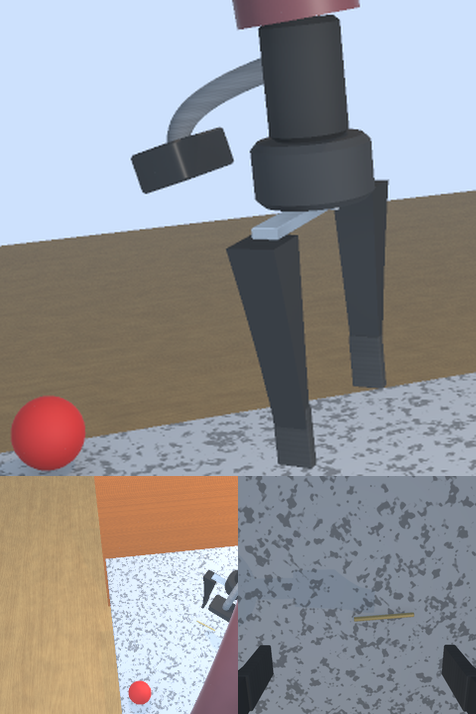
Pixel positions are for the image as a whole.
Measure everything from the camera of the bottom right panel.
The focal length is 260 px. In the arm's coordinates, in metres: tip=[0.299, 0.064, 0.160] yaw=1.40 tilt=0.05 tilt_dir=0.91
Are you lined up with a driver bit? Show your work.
Driver bit: pixel (383, 616)
Spot straight below the gripper: (351, 607)
Error right in the image ≈ 0.031 m
Error up in the image ≈ -0.009 m
Image right, in the arm's axes = (cos(yaw), sin(yaw)) = (cos(1.40), sin(1.40)) = (0.170, 0.985)
Image up, in the arm's axes = (-sin(yaw), cos(yaw)) = (-0.985, 0.170)
Move = error right × image right + error up × image up = 0.031 × (0.170, 0.985) + (-0.009) × (-0.985, 0.170) = (0.014, 0.029) m
Target = tip + move = (0.299, 0.064) + (0.014, 0.029) = (0.313, 0.093) m
Length of the move = √(0.014² + 0.029²) = 0.032 m
Lined up (within 0.02 m)? 0.032 ≥ 0.02, so no
